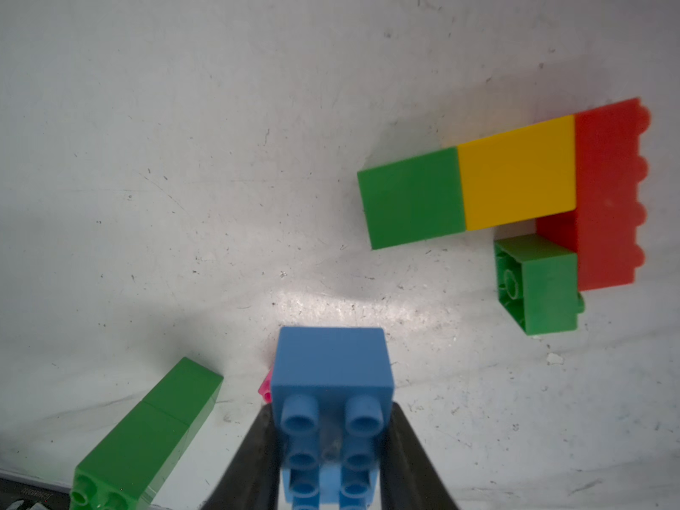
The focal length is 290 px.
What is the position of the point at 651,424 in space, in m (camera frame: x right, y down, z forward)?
(0.172, 0.087, 0.162)

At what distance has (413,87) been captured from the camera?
0.13 meters

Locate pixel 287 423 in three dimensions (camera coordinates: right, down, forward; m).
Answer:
(-0.013, 0.039, 0.071)

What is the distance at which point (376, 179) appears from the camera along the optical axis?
0.379ft

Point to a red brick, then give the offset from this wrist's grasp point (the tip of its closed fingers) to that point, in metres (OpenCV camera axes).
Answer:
(605, 194), offset (0.098, -0.071, 0.011)

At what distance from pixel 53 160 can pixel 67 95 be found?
39 mm

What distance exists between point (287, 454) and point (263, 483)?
0.046ft

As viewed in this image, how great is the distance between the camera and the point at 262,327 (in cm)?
18.0

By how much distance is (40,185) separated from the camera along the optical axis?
175 mm

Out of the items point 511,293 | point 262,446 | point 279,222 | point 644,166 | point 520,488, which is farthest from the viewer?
point 520,488

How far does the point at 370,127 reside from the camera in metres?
0.14

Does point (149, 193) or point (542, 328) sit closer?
point (542, 328)

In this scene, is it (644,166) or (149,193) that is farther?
(149,193)

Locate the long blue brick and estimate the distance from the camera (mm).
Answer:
[333, 366], 79 mm

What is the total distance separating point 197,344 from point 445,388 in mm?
162

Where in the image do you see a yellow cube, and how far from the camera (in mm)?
(518, 173), 108 mm

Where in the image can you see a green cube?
(412,198)

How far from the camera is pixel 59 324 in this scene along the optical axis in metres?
0.21

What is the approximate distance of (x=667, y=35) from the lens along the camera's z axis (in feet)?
0.38

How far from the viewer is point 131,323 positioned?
0.639ft

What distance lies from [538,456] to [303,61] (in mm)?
248
